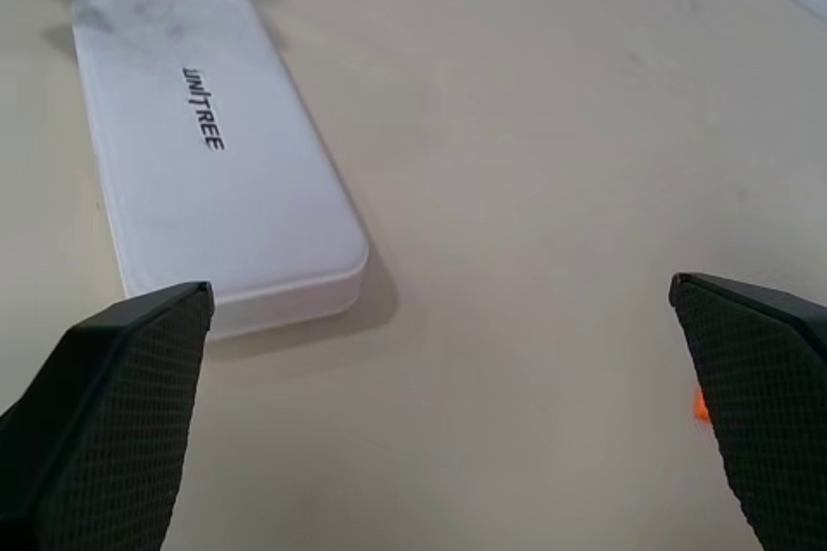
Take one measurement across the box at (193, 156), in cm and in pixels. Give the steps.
Actual span ≈ 7.1 cm
Opposite edges: (101, 176), (315, 131)
Apparent span = √((315 - 101)² + (176 - 131)²) = 219 px
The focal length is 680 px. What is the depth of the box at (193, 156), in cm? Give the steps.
Depth = focal length · actual span / apparent span = 680 · 7.1 / 219 = 22.0 cm
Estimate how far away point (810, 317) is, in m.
0.07
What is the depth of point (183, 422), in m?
0.09
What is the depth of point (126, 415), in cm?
7.0
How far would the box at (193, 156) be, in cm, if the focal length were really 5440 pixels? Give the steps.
Depth = focal length · actual span / apparent span = 5440 · 7.1 / 219 = 176.4 cm
